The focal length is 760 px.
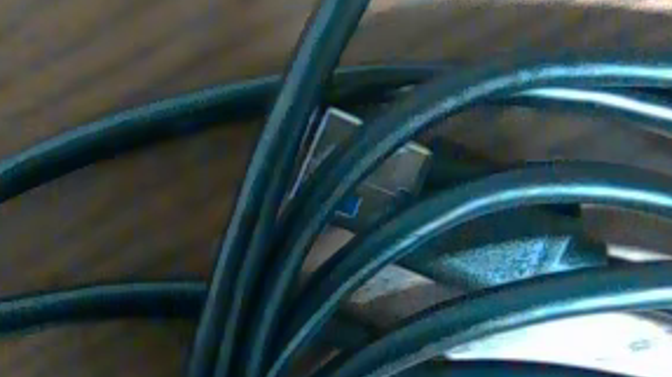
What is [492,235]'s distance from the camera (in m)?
0.093

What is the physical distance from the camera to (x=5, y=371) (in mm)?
89

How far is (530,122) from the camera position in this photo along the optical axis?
0.095 m

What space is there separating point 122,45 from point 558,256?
0.189ft

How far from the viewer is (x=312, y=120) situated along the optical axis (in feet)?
0.278

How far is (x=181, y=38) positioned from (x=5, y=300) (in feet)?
0.125

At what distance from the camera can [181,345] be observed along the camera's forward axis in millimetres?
92

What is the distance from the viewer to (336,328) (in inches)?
3.61

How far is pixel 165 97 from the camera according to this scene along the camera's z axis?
3.53 inches

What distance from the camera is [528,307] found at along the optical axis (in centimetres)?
9.0

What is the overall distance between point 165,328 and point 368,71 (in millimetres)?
39

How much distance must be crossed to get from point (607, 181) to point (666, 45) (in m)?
0.019

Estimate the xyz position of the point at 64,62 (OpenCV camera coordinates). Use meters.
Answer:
(-0.032, -0.015, 0.087)

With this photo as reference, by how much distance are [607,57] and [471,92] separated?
0.016 meters

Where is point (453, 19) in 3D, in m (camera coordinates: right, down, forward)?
(0.013, -0.020, 0.094)

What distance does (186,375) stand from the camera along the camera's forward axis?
8.6 centimetres

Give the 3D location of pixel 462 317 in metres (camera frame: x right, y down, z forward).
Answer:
(0.014, 0.015, 0.089)
